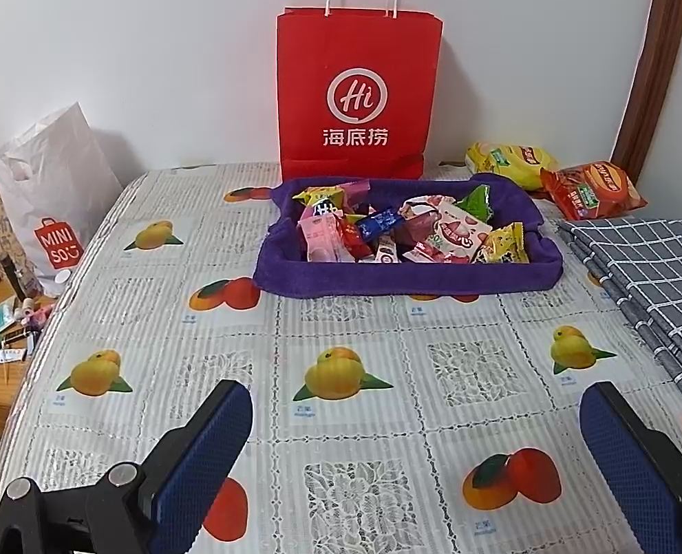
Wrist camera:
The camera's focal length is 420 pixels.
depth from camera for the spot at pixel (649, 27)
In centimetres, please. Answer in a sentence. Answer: The distance between the lens and the spot at pixel (649, 27) is 55.8 cm.
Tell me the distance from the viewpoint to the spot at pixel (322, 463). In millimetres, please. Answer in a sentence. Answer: The camera is separated from the spot at pixel (322, 463) by 308 mm.
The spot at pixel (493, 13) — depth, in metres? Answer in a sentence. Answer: The spot at pixel (493, 13) has a depth from the camera of 0.578 m.
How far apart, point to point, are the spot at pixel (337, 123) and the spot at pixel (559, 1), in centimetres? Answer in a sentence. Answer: In the real scene, the spot at pixel (337, 123) and the spot at pixel (559, 1) are separated by 46.1 cm, point to point.
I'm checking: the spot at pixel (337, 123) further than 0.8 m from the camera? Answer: no
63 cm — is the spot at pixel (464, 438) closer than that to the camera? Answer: yes
